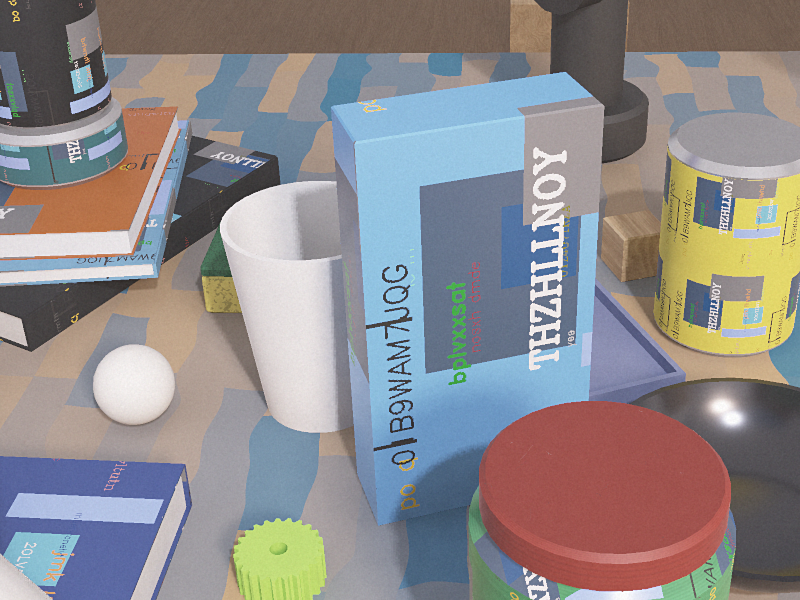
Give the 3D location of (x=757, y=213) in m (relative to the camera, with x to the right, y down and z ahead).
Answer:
(0.173, -0.042, 0.591)

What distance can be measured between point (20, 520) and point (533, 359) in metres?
0.227

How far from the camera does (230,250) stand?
552 millimetres

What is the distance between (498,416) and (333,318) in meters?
0.089

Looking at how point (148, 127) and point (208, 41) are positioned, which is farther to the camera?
point (208, 41)

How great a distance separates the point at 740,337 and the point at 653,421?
243 mm

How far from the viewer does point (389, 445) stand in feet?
1.699

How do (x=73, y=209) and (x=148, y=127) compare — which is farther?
(x=148, y=127)

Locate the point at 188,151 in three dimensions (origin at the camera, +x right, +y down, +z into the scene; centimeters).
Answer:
(-14.5, -10.2, 83.5)

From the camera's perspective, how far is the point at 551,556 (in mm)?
357

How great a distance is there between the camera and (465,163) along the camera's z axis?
1.509 ft

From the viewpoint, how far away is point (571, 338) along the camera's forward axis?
517mm

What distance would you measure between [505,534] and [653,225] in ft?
1.227

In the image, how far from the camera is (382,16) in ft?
12.641

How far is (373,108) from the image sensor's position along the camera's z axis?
1.538ft

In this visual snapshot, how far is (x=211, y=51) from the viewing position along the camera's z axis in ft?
11.940

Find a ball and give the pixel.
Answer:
(134,384)

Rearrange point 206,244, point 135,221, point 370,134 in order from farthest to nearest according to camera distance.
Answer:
point 206,244
point 135,221
point 370,134
